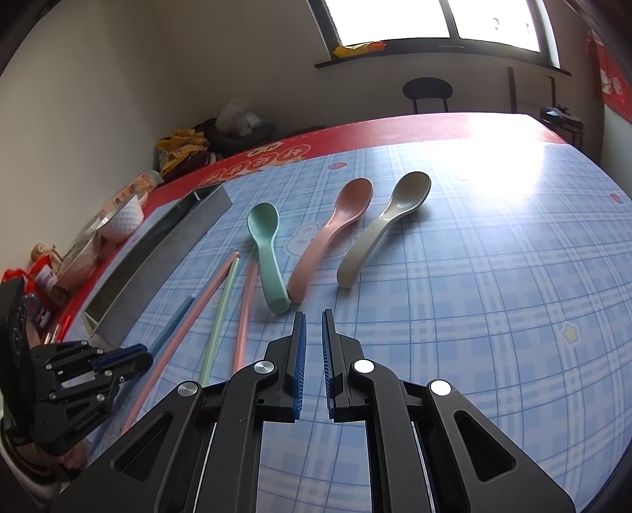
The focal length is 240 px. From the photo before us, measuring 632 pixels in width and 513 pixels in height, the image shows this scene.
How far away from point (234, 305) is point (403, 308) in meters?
0.137

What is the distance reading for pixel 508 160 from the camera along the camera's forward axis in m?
0.232

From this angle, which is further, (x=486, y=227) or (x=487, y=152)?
(x=487, y=152)

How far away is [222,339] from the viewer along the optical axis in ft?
0.581

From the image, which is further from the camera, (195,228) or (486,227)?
(195,228)

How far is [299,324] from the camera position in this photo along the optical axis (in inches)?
4.17

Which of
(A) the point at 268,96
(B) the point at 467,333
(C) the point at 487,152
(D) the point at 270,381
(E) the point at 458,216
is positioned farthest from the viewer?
(A) the point at 268,96

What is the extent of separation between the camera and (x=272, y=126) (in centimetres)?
111.1

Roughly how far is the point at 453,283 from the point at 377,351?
0.236 feet

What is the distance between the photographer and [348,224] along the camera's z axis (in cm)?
21.3

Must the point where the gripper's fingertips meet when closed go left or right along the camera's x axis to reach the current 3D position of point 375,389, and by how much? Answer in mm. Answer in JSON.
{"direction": "right", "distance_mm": 18}

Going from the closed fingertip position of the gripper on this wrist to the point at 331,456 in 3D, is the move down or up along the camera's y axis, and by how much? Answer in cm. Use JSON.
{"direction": "down", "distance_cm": 6.5}

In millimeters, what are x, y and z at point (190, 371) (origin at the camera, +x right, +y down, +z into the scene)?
(-97, 87, 163)

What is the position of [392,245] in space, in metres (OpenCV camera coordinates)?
(0.066, -0.014, 0.194)

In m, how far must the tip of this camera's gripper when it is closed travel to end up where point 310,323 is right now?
0.037

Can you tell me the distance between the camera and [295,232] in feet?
0.816

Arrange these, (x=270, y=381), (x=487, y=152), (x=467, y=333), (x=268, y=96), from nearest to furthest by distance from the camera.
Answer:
(x=270, y=381) < (x=467, y=333) < (x=487, y=152) < (x=268, y=96)

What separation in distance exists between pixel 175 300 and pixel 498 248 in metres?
0.312

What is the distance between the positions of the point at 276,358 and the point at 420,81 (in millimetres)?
1255

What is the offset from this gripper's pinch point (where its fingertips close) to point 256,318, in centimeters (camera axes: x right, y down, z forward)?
(-4.4, 0.7, 5.4)

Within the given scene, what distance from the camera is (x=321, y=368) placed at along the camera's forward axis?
0.456 ft

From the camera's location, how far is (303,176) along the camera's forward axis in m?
0.350

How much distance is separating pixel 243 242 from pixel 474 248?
0.232 metres

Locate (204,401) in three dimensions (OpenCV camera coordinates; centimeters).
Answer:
(-3.6, 4.6, 6.6)

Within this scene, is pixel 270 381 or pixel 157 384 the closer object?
pixel 270 381

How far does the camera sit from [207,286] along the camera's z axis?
22.7cm

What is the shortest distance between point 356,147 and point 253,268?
0.290 metres
